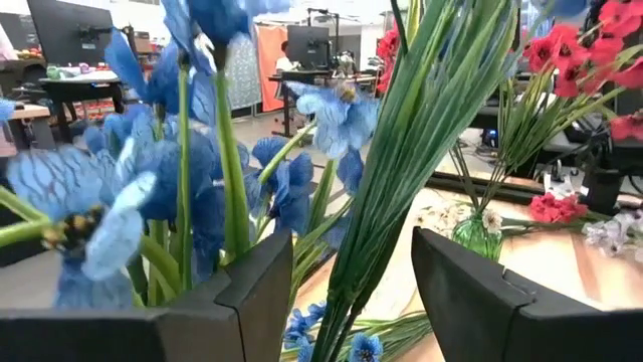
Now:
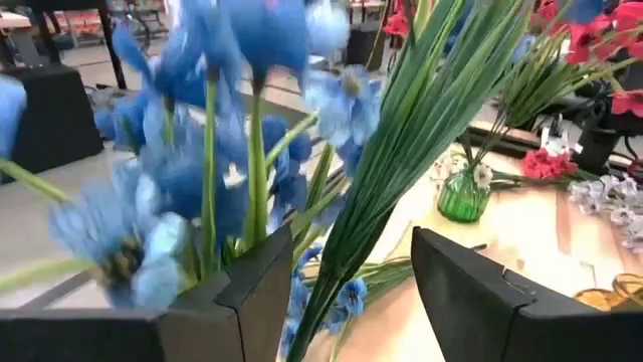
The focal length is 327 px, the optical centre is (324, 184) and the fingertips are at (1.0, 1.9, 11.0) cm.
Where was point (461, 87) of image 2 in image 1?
[459, 85]
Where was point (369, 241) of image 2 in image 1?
[379, 260]
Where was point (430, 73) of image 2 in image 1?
[426, 82]
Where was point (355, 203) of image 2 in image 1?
[361, 218]
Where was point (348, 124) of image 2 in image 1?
[344, 129]
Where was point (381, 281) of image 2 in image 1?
[398, 338]
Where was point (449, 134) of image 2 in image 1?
[452, 134]
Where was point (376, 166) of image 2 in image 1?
[380, 177]
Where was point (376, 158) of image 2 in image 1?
[379, 169]
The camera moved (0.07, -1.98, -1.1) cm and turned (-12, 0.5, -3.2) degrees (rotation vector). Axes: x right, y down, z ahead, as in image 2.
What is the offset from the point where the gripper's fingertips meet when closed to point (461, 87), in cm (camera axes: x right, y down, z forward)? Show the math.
Match in image 1: (459, 85)
Lens distortion: small
Corrected for the turn = (459, 85) rotated by (12, -0.5, 3.2) degrees = (475, 13)
Disparity in y = 13 − 87 = -74 px
Pixels from centre = 13 − 184 = -171 px
Depth = (focal length × move down − pixels from centre × move ahead) ÷ disparity = (327 × (-1.98) − (-171) × (-1.1)) ÷ (-74) = (-647.46 − 188.1) ÷ (-74) = -835.56 ÷ (-74) = 11.3 cm
Right of the camera = (x − centre x) × depth ÷ focal length = (461 − 324) × 11.3 ÷ 327 = 4.7 cm
Down from the camera = (y − centre y) × depth ÷ focal length = (87 − 184) × 11.3 ÷ 327 = -3.4 cm
From the fingertips = (right, down, depth) − fingertips = (4.7, -3.4, 11.3) − (1.0, 1.9, 11.0) = (3.7, -5.3, 0.3) cm
Between the fingers? no
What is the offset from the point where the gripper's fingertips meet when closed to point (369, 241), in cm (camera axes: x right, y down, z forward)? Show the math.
Match in image 1: (379, 260)
Lens distortion: small
Corrected for the turn = (379, 260) rotated by (12, -0.5, 3.2) degrees = (372, 193)
Disparity in y = 193 − 241 = -48 px
Pixels from centre = 193 − 184 = 9 px
Depth = (focal length × move down − pixels from centre × move ahead) ÷ disparity = (327 × (-1.98) − 9 × (-1.1)) ÷ (-48) = (-647.46 − (-9.9)) ÷ (-48) = -637.56 ÷ (-48) = 13.3 cm
Right of the camera = (x − centre x) × depth ÷ focal length = (369 − 324) × 13.3 ÷ 327 = 1.8 cm
Down from the camera = (y − centre y) × depth ÷ focal length = (241 − 184) × 13.3 ÷ 327 = 2.3 cm
From the fingertips = (right, down, depth) − fingertips = (1.8, 2.3, 13.3) − (1.0, 1.9, 11.0) = (0.8, 0.4, 2.3) cm
Between the fingers? no
